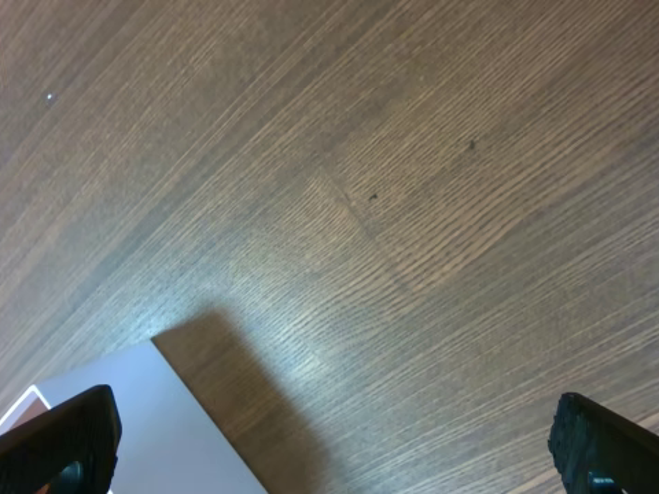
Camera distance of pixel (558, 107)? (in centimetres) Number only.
23.0

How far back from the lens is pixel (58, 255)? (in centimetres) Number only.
35.2

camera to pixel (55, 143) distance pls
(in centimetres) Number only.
34.3

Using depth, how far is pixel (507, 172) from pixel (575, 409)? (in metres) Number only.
0.178

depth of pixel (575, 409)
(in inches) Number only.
3.4

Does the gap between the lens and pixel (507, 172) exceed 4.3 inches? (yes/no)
yes

